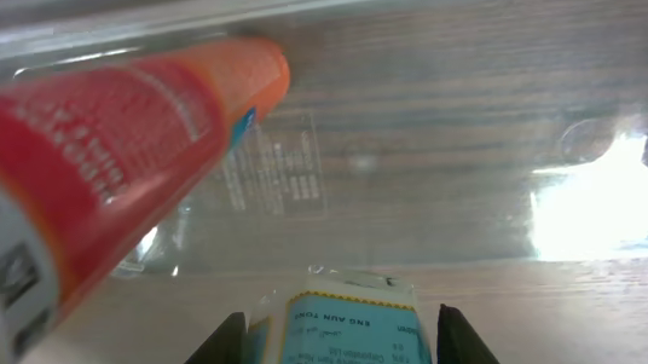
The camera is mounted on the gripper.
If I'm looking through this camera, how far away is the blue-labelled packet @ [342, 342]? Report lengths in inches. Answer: 2.9 inches
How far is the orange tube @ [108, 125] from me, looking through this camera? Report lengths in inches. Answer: 2.0 inches
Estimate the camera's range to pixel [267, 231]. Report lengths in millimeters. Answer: 183 millimeters
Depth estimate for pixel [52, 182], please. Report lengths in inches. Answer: 1.5 inches
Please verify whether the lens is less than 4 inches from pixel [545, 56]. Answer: no
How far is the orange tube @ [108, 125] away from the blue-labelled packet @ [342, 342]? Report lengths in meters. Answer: 0.055 meters
